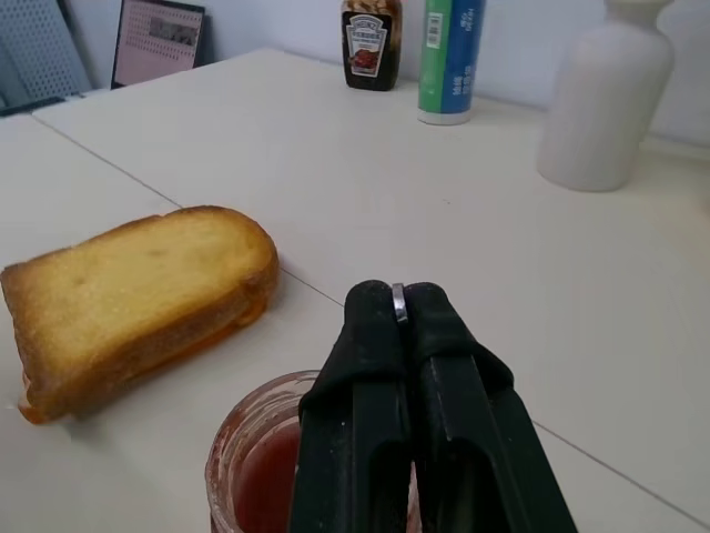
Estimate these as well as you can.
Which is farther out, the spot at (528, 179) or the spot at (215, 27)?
The spot at (215, 27)
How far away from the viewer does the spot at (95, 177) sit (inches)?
Around 16.1 in
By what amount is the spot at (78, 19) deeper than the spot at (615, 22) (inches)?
Around 36.6 in
